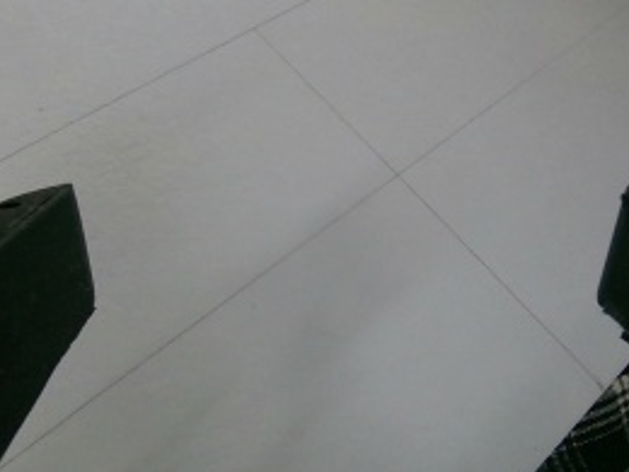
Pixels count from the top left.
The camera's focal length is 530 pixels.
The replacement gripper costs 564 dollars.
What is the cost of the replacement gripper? 564 dollars
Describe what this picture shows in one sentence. A pale, tile-like surface crossed by thin dark lines is seen between two dark gripper parts, with a patch of dark plaid material in the bottom right corner.
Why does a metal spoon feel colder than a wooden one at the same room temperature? Metal conducts heat away from your hand faster than wood does.
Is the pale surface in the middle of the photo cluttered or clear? Clear
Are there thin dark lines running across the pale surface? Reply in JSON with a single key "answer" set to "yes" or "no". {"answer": "yes"}
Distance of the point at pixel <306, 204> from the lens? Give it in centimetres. Roughly 19.9 centimetres
